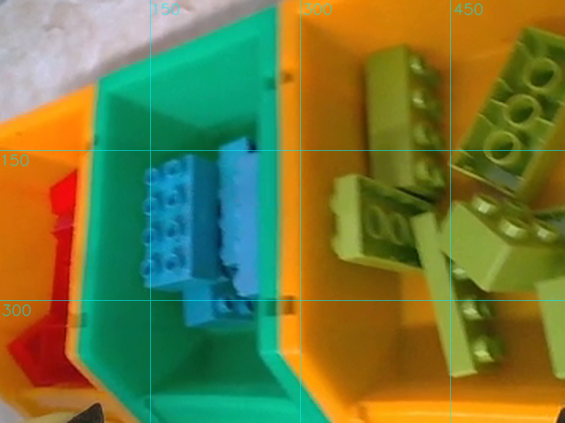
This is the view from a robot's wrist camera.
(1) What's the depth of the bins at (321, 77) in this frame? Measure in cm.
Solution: 24.8
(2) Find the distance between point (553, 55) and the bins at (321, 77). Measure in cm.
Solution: 9.1
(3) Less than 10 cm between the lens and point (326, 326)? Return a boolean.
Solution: false
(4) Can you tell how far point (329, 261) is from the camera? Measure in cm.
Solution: 23.4
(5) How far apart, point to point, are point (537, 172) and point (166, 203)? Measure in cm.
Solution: 17.3
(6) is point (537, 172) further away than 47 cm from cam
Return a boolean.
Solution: false
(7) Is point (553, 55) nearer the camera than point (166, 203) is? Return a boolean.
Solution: true
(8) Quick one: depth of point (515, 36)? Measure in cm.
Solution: 24.9
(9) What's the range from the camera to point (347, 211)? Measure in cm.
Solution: 22.7
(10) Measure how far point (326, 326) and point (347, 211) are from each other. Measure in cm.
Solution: 4.3
